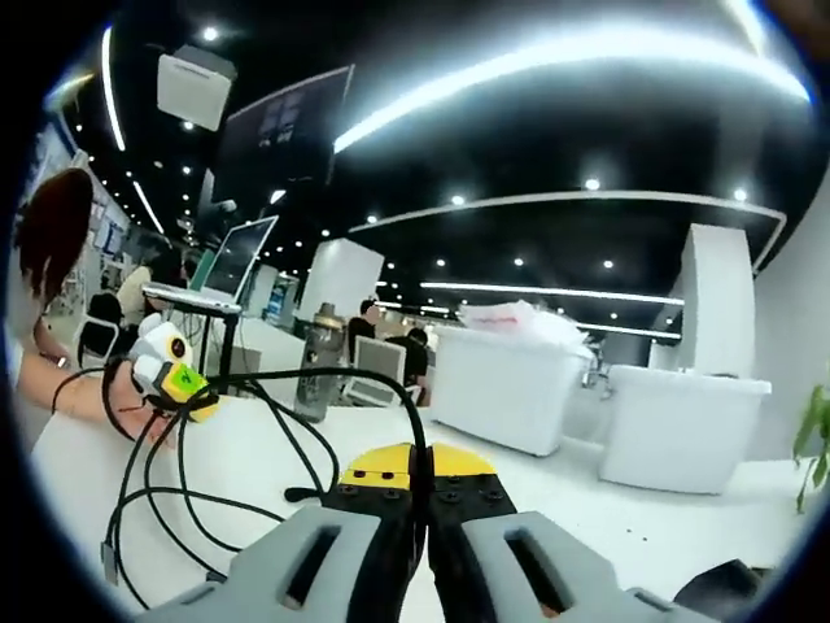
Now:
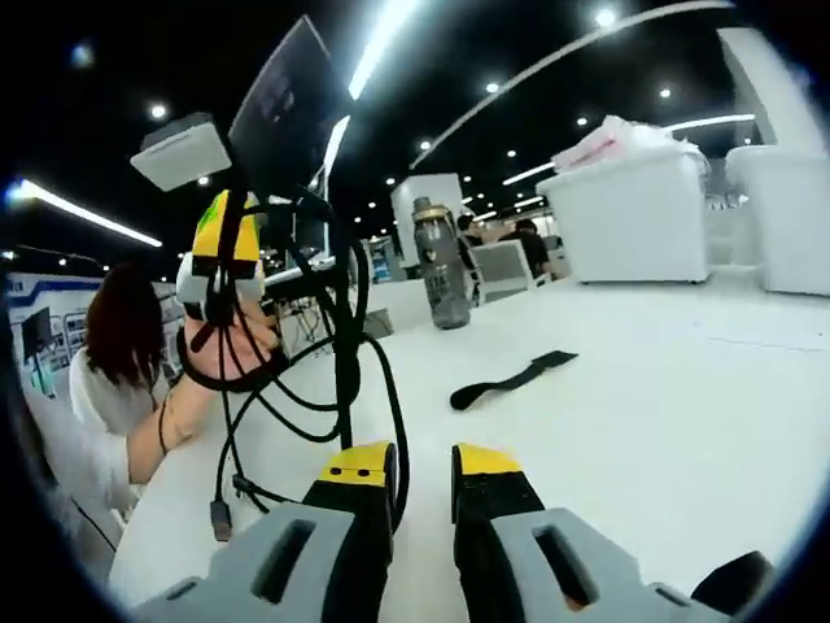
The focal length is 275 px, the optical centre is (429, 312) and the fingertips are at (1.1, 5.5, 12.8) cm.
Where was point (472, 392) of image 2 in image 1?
[301, 493]
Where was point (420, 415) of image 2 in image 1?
[260, 495]
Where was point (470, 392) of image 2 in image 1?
[299, 492]
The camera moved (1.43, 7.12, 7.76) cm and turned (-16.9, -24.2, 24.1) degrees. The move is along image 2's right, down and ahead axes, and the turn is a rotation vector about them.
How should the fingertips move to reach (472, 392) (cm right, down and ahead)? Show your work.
Same point in image 1: (301, 493)
Lens distortion: too large to triangulate
Depth ≈ 22.5 cm
Right of the camera ≈ 3.7 cm
Down from the camera ≈ 6.8 cm
From the fingertips = (right, down, depth) − fingertips = (3.7, 6.8, 22.5) − (1.1, 5.5, 12.8) = (2.6, 1.3, 9.7) cm
Between the fingers? no
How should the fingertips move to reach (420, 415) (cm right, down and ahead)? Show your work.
Same point in image 1: (260, 495)
Lens distortion: too large to triangulate
Depth ≈ 22.0 cm
Right of the camera ≈ -0.7 cm
Down from the camera ≈ 8.7 cm
From the fingertips = (right, down, depth) − fingertips = (-0.7, 8.7, 22.0) − (1.1, 5.5, 12.8) = (-1.8, 3.2, 9.2) cm
Between the fingers? no
